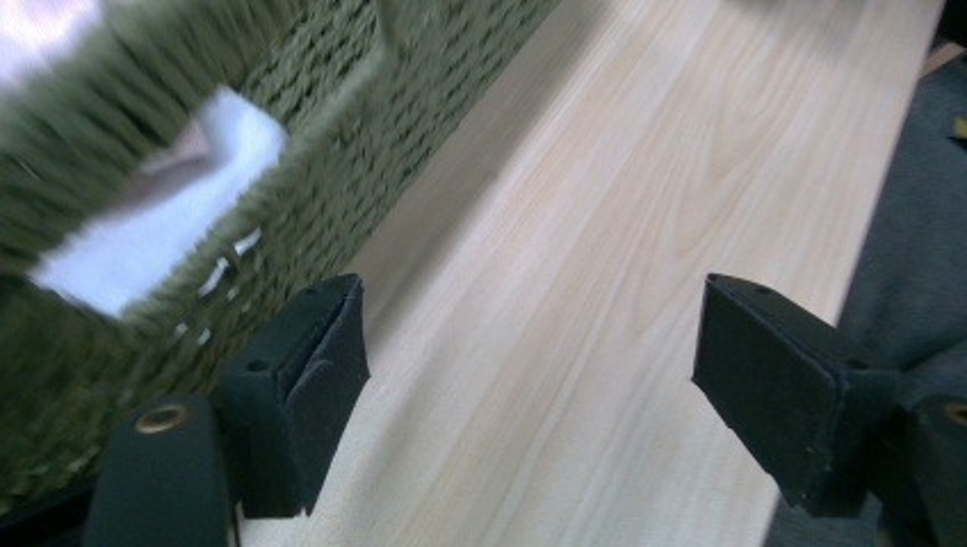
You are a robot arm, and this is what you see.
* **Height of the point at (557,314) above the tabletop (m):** 0.000
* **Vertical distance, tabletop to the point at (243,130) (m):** 0.018
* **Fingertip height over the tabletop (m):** 0.064
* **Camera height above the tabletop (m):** 0.171
